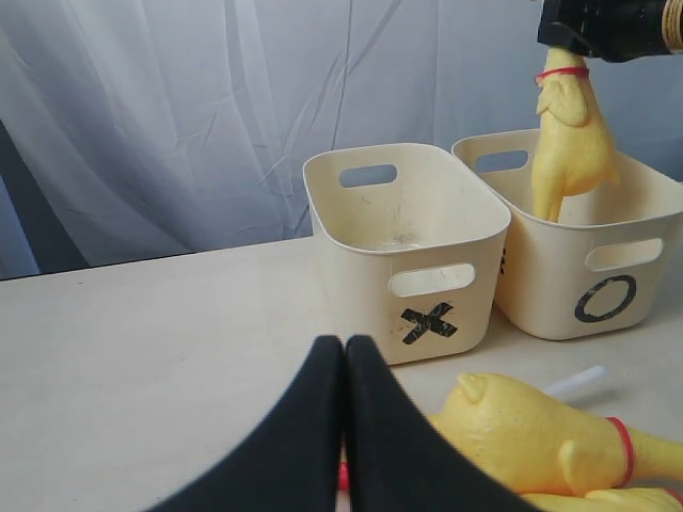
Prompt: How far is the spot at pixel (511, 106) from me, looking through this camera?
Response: The camera is 86.0 cm from the spot at pixel (511, 106).

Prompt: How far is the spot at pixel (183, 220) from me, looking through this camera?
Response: The camera is 91.9 cm from the spot at pixel (183, 220).

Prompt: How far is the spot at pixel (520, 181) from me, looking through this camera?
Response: The camera is 70.9 cm from the spot at pixel (520, 181).

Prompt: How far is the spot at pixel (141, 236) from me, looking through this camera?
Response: The camera is 97.4 cm from the spot at pixel (141, 236).

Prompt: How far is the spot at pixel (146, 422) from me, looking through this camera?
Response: The camera is 47.8 cm from the spot at pixel (146, 422).

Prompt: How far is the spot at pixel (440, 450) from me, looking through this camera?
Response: The camera is 7.3 cm from the spot at pixel (440, 450).

